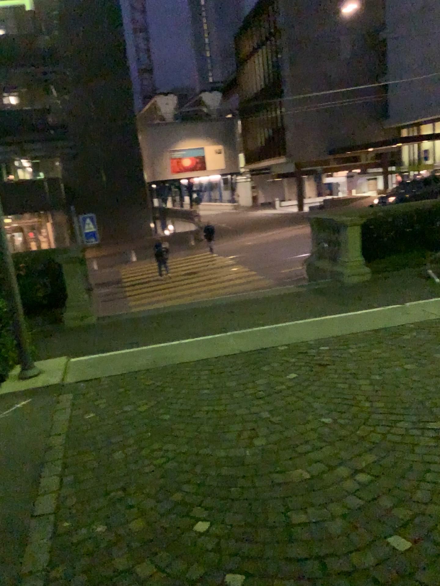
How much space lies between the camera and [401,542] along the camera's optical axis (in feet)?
6.88

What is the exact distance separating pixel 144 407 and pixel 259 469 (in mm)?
1258

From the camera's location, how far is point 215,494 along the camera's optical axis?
255cm

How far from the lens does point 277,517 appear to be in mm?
2324

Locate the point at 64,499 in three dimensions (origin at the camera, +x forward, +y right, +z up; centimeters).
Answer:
(265, -84, -115)

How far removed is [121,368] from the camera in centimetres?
462

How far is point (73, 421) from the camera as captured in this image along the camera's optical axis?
3.59m

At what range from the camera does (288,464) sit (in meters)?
2.77

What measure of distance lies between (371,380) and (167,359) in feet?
6.37

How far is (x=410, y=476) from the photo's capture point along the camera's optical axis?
2.54 metres

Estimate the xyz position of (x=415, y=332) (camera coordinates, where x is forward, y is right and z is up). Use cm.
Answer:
(473, 190, -44)

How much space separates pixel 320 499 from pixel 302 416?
91 centimetres

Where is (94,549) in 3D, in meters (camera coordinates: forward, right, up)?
(2.24, -0.57, -1.21)

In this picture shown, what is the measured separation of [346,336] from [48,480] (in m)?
3.12

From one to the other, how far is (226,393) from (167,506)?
1.40 metres

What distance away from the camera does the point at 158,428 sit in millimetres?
3363

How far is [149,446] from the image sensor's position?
3123 millimetres
